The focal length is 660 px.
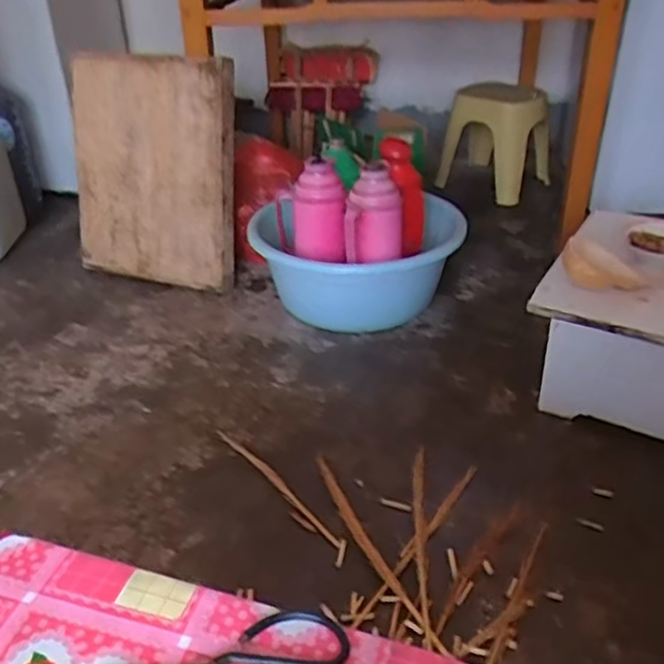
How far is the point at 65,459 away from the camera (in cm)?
117.8

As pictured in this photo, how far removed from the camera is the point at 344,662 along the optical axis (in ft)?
1.696

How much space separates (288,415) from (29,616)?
73.0cm

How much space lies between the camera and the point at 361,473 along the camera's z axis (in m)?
1.117

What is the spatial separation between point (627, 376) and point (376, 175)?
0.627m

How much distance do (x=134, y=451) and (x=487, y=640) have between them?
2.216 ft

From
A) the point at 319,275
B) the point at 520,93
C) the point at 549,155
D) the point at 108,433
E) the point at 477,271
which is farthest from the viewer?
the point at 549,155

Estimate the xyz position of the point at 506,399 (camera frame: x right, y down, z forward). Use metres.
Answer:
(0.342, 0.132, 1.303)

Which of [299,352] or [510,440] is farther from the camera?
[299,352]

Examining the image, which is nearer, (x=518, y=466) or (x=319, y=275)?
(x=518, y=466)

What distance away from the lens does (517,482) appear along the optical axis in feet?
3.581

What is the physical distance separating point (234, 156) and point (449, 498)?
1037 mm

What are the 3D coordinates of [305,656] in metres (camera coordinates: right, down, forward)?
(-0.021, 0.256, 0.525)

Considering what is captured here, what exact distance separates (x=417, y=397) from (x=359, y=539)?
337 mm

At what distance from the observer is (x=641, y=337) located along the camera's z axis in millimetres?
1048

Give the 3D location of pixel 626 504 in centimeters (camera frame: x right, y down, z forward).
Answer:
(46.7, 27.4, 105.5)

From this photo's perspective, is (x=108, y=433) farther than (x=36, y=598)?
Yes

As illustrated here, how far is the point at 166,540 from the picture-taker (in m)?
1.015

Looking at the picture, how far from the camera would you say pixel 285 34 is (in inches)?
90.12

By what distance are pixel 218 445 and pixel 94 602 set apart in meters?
0.632

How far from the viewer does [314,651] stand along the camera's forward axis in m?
0.527

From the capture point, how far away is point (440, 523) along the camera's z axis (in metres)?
1.035

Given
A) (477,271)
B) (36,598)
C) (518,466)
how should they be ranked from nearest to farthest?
(36,598), (518,466), (477,271)
